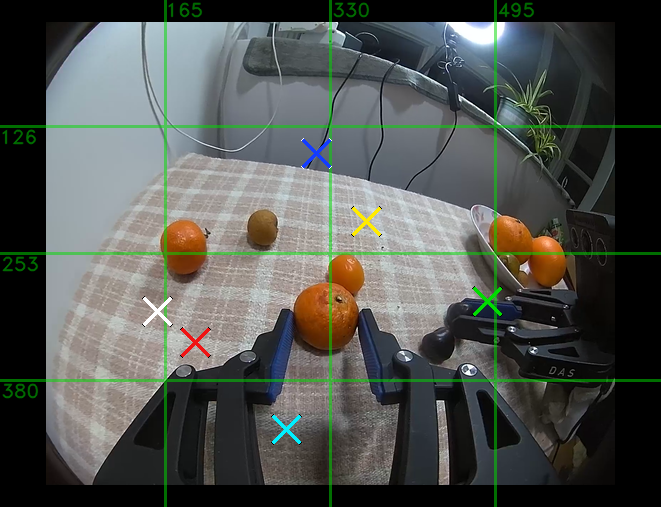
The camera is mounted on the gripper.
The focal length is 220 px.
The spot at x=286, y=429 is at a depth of 8.4 centimeters.
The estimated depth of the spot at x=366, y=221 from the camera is 21.1 centimeters.
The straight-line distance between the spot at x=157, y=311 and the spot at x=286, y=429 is 10.6 centimeters.
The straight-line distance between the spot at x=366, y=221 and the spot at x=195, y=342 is 17.9 centimeters.
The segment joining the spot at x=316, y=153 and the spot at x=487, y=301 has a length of 40.8 centimeters.
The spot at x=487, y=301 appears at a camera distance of 14.7 centimeters.
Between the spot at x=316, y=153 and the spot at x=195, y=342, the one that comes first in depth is the spot at x=195, y=342.
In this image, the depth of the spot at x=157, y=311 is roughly 10.7 centimeters.
